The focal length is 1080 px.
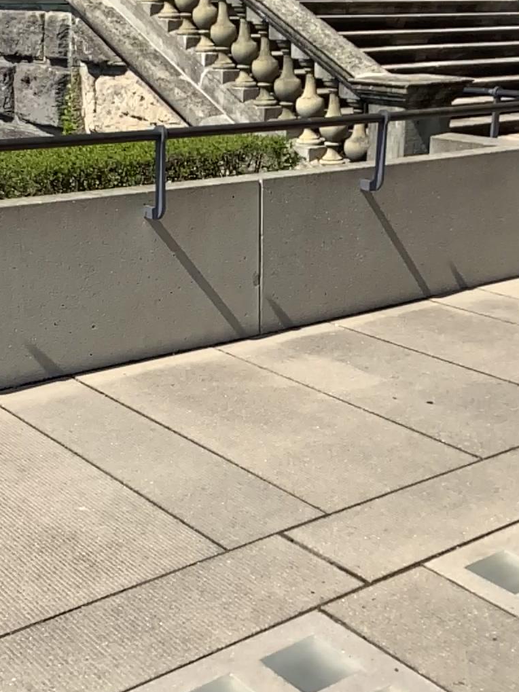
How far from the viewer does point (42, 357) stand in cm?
457

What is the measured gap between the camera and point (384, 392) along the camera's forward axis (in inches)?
176

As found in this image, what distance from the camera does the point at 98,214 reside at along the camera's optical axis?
4.65 metres

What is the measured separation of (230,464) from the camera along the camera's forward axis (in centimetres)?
380

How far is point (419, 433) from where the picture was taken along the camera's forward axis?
13.4 feet

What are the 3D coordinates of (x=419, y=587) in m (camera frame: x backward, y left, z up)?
(-3.01, -0.44, -0.67)

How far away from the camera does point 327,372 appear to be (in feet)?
15.5

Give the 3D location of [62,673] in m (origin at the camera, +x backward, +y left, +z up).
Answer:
(-2.59, 0.47, -0.78)

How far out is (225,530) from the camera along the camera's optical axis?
333 centimetres

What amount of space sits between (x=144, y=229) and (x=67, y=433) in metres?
1.16

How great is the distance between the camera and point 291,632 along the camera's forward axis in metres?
2.77

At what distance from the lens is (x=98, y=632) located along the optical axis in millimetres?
2766

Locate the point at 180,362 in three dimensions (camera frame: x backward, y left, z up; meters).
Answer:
(-4.85, 0.36, -0.07)
